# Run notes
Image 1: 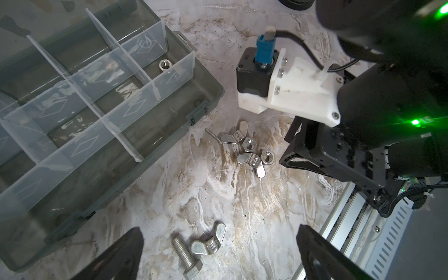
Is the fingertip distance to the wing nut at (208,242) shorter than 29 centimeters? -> yes
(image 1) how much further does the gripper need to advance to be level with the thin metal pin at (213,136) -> 18.3 centimeters
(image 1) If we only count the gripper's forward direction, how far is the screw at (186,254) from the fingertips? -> 6.8 centimeters
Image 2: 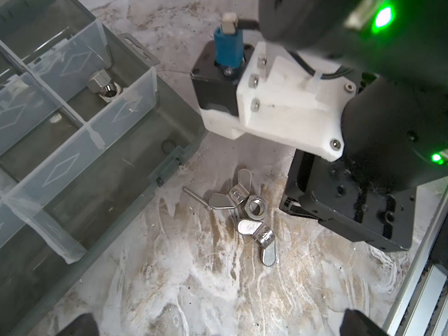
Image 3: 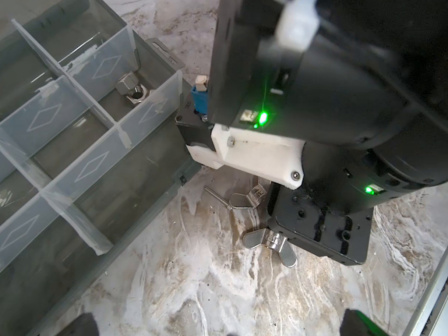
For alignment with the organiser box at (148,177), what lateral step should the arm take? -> left by 7.4 centimeters
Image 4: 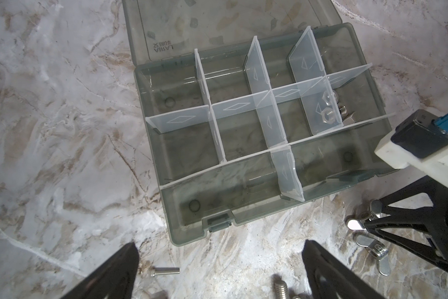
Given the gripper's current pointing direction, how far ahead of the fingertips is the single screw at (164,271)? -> 7.1 centimeters
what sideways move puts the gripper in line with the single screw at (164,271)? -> left by 7.3 centimeters
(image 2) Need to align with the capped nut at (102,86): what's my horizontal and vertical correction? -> left by 12.1 centimeters, up by 5.8 centimeters
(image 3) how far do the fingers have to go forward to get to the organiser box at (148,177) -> 17.5 centimeters
